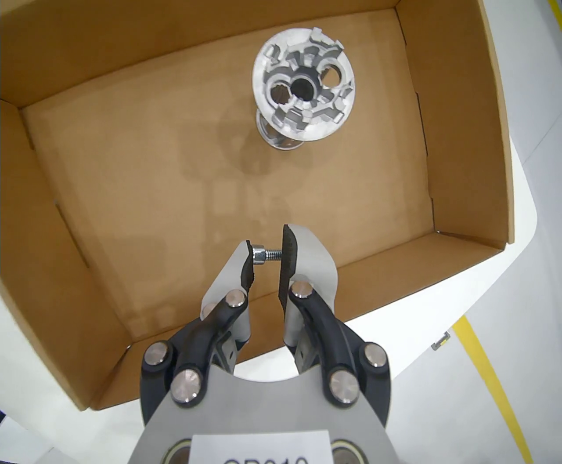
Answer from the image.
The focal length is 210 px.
Q: Measure point (409, 204) to point (308, 21), straight line.
a: 10.4 cm b: 16.9 cm c: 3.9 cm d: 6.4 cm
A: b: 16.9 cm
Q: Measure point (212, 30) to the small bolt near (263, 254), straight line.
a: 14.9 cm b: 7.0 cm
A: a: 14.9 cm
Q: Measure the box near (456, 131) to the silver hub near (303, 89), straight line.
a: 25.6 cm b: 6.1 cm c: 12.5 cm
A: c: 12.5 cm
Q: Measure point (74, 170) to point (82, 248), straight line.
a: 4.1 cm b: 5.9 cm
A: b: 5.9 cm
Q: Measure point (171, 178) to point (133, 74), straight line.
a: 2.1 cm b: 1.1 cm c: 7.8 cm d: 4.0 cm
A: c: 7.8 cm
Q: Work out how far the small bolt near (263, 254) is from the camera's viewpoint.
a: 11.5 cm b: 46.4 cm c: 93.0 cm d: 23.1 cm
A: a: 11.5 cm
Q: For this image, determine the depth of the silver hub near (303, 89).
a: 21.5 cm b: 11.0 cm
A: b: 11.0 cm
Q: camera to the box near (456, 131) longer than camera to point (409, 204)?
a: No b: Yes
A: a: No
